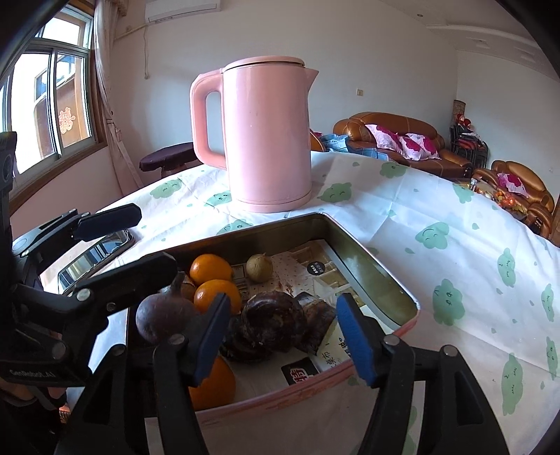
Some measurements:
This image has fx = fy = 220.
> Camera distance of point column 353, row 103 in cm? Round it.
Its depth is about 223 cm.
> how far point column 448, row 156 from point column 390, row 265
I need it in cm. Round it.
I'd say 339 cm.
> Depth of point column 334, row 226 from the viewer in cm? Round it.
Maybe 21 cm.
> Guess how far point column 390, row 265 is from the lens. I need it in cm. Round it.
Estimated at 22 cm.
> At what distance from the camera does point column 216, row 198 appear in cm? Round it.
About 37 cm.
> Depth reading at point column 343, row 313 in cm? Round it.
About 10 cm from the camera.
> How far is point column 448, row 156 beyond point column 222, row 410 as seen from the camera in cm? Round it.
Just about 222 cm.
